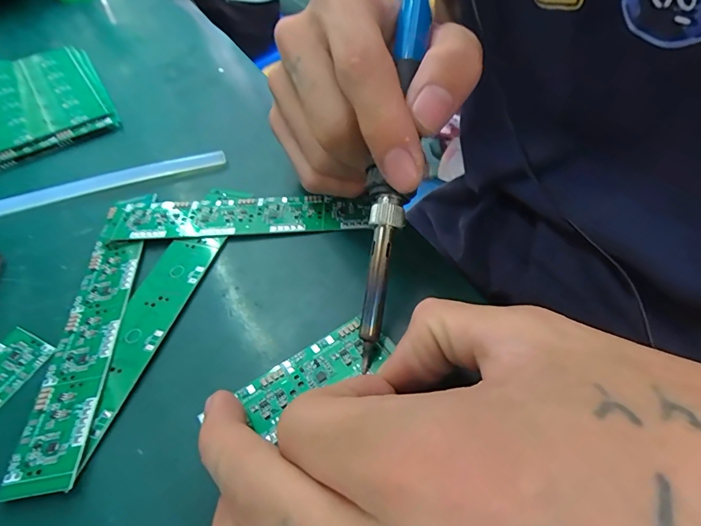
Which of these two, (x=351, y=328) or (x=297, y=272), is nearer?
(x=351, y=328)

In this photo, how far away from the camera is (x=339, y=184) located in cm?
20.2

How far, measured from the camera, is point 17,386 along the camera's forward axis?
16.6 cm

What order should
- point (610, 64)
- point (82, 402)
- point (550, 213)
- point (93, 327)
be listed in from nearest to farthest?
point (82, 402) → point (93, 327) → point (610, 64) → point (550, 213)

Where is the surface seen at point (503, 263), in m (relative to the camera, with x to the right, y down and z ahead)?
(0.113, 0.000, 0.317)

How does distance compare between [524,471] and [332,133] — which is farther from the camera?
[332,133]

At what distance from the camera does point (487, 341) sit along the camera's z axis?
117 mm

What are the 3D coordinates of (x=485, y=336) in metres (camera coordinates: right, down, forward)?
(0.037, 0.020, 0.119)

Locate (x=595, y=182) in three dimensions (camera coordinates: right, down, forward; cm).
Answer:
(15.2, -5.0, 26.7)

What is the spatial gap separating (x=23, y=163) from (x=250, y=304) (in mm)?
198

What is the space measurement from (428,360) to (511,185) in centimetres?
21.3

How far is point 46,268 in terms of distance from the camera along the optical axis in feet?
0.679

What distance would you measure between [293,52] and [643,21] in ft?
0.558

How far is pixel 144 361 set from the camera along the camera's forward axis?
0.547ft

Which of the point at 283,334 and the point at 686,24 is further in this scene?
the point at 686,24

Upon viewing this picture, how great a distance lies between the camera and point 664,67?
0.219 metres

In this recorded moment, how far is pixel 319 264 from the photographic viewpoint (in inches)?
7.61

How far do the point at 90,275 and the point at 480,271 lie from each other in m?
0.250

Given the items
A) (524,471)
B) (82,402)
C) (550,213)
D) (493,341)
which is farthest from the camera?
(550,213)

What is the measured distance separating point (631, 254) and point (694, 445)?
0.704 feet

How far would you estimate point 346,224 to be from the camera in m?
0.205

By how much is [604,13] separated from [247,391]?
0.820ft

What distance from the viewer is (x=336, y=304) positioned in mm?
178
